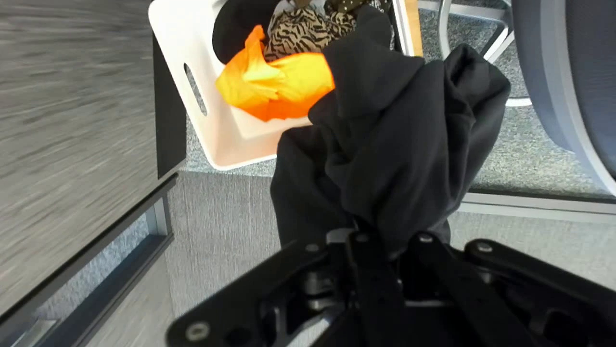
i need the depth for the black cloth near 394,164
I need it in inches. Answer: 5.3 inches
